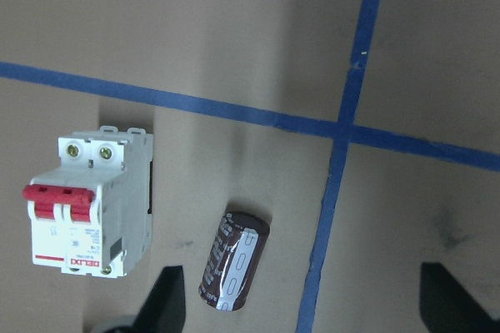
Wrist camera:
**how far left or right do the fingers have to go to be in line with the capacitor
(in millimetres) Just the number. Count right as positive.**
-28

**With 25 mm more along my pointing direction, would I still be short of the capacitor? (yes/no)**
yes

